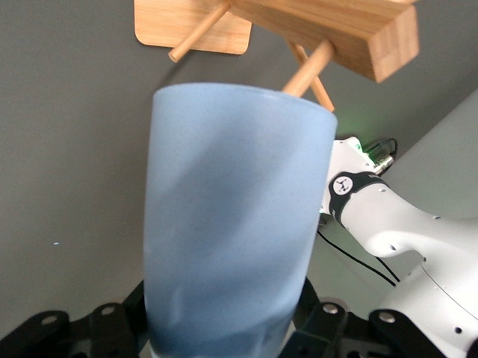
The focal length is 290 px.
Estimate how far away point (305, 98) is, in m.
0.534
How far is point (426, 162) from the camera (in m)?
0.705
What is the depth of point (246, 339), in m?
0.102
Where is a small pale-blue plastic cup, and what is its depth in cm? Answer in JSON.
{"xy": [237, 160], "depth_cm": 8.2}
